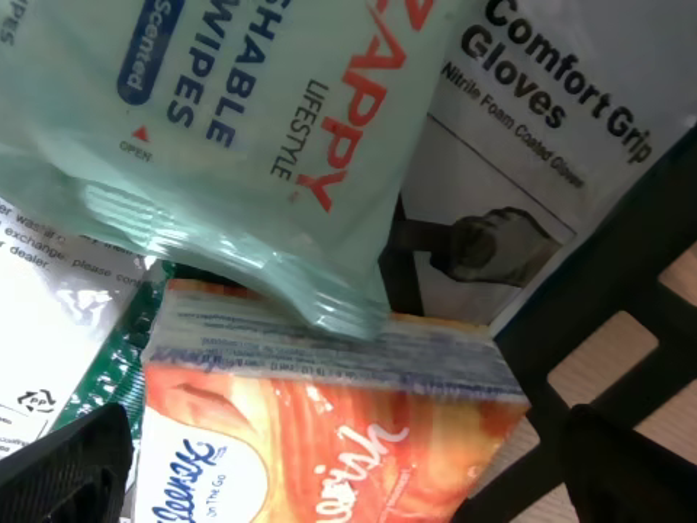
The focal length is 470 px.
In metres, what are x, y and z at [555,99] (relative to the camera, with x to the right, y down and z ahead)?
(0.042, -0.033, 0.095)

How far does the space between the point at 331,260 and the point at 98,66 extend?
0.143ft

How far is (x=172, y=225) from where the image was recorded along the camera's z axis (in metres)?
0.076

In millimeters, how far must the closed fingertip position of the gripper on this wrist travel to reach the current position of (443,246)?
45

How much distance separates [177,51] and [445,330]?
0.246 feet

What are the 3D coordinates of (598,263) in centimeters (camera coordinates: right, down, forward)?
(6.1, 0.1, 11.6)

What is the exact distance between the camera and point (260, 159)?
6.7 cm

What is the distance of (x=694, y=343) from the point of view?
10.3 cm

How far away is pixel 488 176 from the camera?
0.328 ft

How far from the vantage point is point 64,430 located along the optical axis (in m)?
0.078

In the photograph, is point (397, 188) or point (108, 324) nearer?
point (397, 188)

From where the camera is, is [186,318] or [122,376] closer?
[186,318]

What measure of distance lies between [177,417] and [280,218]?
39 mm

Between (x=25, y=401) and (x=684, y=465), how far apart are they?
13.0 centimetres

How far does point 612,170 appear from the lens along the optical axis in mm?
105

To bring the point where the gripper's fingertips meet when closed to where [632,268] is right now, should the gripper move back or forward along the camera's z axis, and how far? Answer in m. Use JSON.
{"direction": "forward", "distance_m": 0.019}

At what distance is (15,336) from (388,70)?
9.5cm

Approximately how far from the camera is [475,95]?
0.092 metres

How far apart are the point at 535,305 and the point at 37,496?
0.356ft

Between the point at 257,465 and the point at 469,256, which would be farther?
the point at 469,256

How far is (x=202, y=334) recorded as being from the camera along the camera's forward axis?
3.21 inches

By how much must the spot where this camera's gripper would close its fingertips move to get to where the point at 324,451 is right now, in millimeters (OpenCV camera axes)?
(-3, 2, -7)

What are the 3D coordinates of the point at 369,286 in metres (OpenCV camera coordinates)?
(0.004, 0.005, 0.084)

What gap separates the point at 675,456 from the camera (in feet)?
0.233

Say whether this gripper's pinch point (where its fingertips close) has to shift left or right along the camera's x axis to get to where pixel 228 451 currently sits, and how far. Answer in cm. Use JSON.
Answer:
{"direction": "left", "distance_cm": 2.0}

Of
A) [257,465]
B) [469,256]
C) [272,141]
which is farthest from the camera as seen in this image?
[469,256]

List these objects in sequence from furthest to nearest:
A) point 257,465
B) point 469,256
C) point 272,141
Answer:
point 469,256 → point 257,465 → point 272,141
